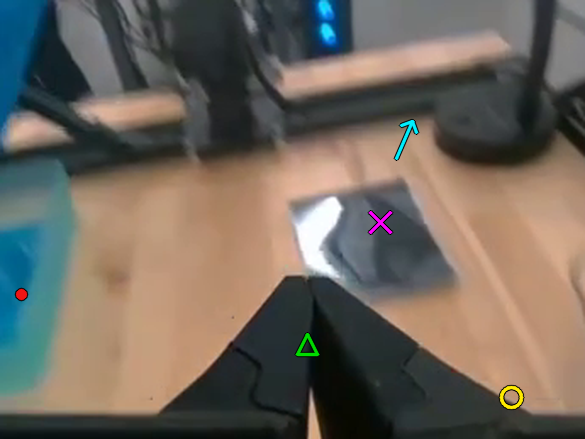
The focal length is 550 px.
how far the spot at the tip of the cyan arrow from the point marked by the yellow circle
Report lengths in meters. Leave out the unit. 0.378
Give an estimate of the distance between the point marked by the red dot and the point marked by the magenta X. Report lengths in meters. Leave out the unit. 0.362
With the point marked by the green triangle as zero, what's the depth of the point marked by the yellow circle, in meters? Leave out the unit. 0.322
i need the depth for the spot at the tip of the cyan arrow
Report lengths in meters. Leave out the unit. 0.682
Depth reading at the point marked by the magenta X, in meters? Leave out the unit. 0.546
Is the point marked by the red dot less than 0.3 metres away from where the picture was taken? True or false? false
